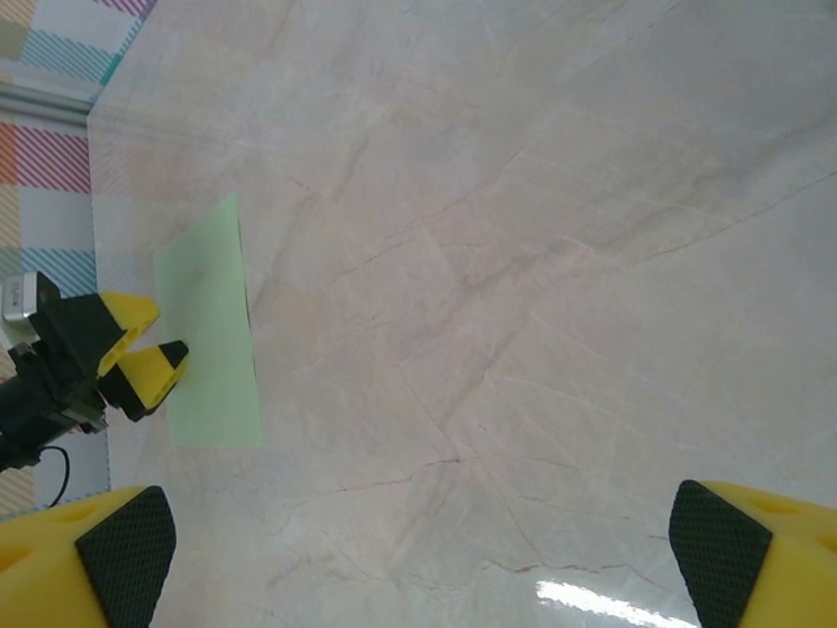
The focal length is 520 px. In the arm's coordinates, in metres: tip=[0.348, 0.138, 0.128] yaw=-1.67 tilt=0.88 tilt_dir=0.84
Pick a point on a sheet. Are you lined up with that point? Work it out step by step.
Sheet: at (209, 334)
Spot straight below the gripper: (659, 417)
Error right in the picture ~ -0.367 m
Error up in the picture ~ 0.027 m
Picture right, in the arm's axes = (cos(yaw), sin(yaw)) = (cos(-1.67), sin(-1.67)) = (-0.099, -0.995)
Picture up, in the arm's axes = (-sin(yaw), cos(yaw)) = (0.995, -0.099)
Move = error right * picture right + error up * picture up = -0.367 * (-0.099, -0.995) + 0.027 * (0.995, -0.099) = (0.063, 0.362) m
New position = tip + move = (0.348, 0.138) + (0.063, 0.362) = (0.411, 0.500) m
Length of the move = sqrt(0.063**2 + 0.362**2) = 0.367 m
Lined up (within 0.02 m)? 0.367 >= 0.02, so no
